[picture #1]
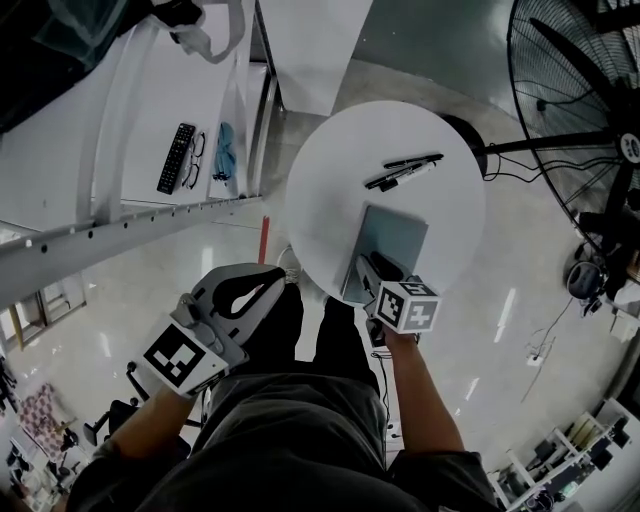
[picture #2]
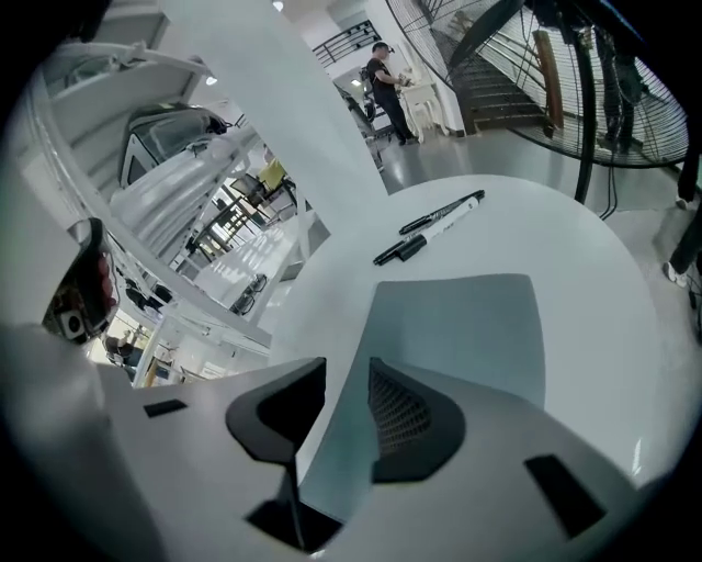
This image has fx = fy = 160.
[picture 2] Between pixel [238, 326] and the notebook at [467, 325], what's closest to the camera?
the notebook at [467, 325]
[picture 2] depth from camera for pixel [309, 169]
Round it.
45 centimetres
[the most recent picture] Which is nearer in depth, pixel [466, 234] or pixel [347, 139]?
pixel [466, 234]
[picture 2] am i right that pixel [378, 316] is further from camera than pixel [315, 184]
no
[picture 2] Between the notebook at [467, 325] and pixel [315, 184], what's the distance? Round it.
54 centimetres
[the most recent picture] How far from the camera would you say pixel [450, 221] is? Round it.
19 centimetres
